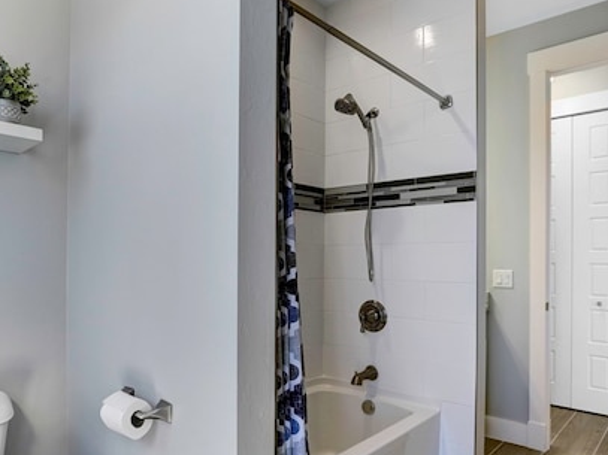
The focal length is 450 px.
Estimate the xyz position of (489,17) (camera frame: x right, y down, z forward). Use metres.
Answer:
(1.11, -1.27, 3.01)

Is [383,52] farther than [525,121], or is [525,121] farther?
[525,121]

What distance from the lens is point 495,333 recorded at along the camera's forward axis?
302 cm

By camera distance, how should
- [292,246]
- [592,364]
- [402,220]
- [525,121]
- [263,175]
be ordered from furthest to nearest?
1. [592,364]
2. [525,121]
3. [402,220]
4. [292,246]
5. [263,175]

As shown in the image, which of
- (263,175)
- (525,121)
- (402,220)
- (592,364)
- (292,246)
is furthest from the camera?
(592,364)

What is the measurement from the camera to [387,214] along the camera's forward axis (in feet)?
8.00

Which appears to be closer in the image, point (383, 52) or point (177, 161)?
point (177, 161)

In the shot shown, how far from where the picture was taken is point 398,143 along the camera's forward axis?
95.5 inches

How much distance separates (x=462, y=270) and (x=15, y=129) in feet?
6.21

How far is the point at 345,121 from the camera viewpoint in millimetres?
2637

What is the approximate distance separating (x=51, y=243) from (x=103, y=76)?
60cm

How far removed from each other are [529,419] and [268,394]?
243cm

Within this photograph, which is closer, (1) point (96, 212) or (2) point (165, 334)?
(2) point (165, 334)

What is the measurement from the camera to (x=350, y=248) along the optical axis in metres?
2.58

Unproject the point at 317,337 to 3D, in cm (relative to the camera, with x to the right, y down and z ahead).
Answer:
(7, 65, 260)

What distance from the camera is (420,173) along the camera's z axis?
7.68 ft

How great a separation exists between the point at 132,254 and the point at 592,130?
142 inches

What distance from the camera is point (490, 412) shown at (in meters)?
2.99

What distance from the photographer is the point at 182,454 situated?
1062 millimetres

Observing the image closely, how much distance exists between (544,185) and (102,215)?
8.46 ft

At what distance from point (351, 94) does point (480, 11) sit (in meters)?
0.67

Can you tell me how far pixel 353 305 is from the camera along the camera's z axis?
8.29 ft

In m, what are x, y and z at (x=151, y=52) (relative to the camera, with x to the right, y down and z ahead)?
(-0.42, -0.48, 1.24)
